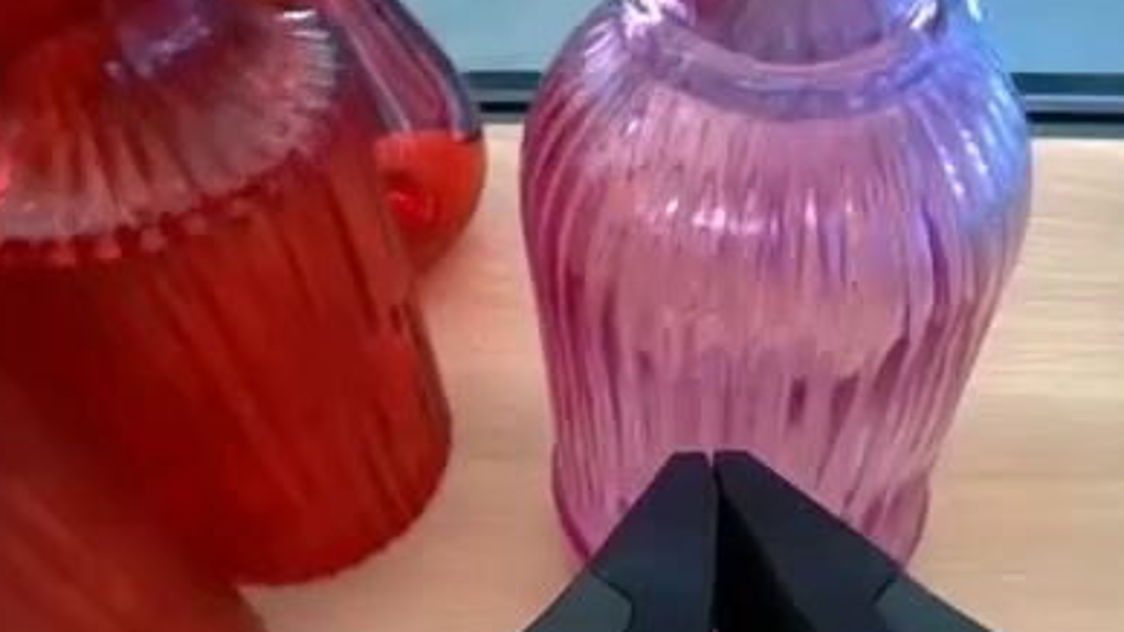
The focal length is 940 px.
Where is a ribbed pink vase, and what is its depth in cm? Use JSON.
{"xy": [780, 172], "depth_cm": 10.2}
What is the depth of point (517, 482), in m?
0.19
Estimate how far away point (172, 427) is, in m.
0.14
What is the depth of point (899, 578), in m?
0.07
